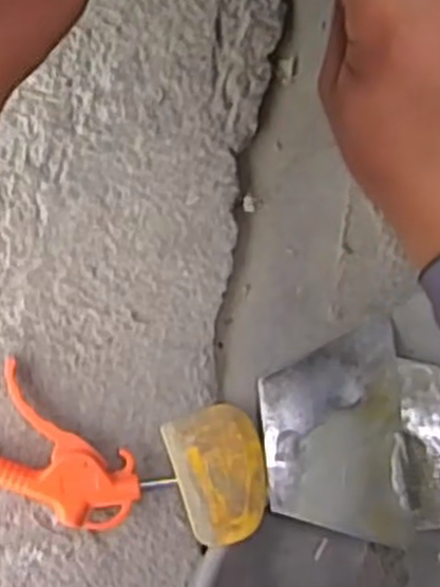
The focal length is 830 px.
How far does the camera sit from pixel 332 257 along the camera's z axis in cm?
65.2

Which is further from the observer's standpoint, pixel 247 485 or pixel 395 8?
pixel 247 485

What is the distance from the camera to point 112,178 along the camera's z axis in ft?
2.054

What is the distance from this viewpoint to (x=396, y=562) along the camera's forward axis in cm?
64.3

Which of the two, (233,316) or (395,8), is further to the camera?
(233,316)

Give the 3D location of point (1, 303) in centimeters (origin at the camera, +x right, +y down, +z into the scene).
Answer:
(-15.8, 0.8, 61.0)

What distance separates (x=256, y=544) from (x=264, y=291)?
201 mm

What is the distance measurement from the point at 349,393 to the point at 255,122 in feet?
0.713

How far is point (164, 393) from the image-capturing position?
0.628 meters

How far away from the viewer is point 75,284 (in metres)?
0.619

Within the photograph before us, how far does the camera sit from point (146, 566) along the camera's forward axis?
624 mm

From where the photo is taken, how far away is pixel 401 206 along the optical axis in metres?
0.343

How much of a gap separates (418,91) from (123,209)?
1.124ft

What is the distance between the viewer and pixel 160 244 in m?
0.630

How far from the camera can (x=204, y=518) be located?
1.962 feet

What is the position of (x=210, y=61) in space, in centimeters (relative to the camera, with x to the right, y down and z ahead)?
(-0.7, -17.2, 63.8)

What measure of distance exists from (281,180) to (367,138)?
1.046ft

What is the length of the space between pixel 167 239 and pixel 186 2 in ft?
0.573

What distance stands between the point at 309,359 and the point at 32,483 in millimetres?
226

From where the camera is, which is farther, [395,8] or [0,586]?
[0,586]

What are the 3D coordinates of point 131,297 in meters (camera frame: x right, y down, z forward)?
(-0.066, 0.003, 0.626)
